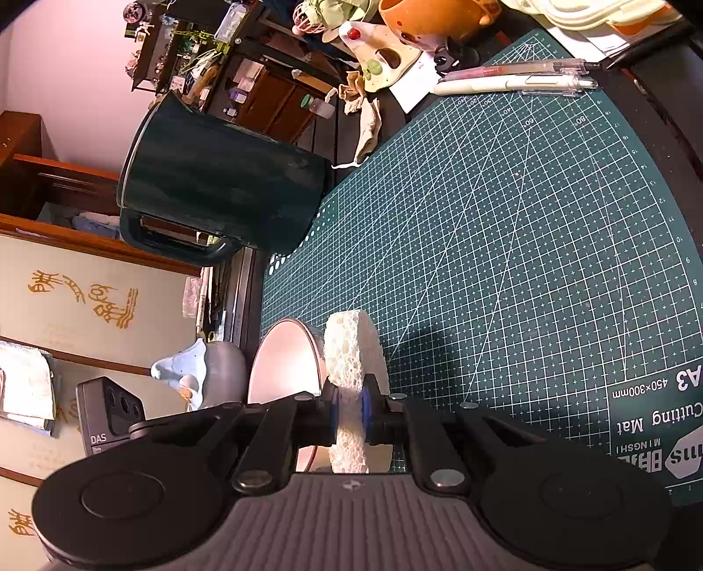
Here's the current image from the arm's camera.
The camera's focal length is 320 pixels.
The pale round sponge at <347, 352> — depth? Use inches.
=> 5.2
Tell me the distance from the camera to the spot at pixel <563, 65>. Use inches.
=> 4.9
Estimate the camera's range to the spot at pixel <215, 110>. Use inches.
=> 64.3
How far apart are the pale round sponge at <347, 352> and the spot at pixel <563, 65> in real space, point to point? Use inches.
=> 8.2
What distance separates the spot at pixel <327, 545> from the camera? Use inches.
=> 1.6
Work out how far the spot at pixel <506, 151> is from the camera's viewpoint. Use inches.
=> 6.6
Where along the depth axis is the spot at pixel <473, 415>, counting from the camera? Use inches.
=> 3.2
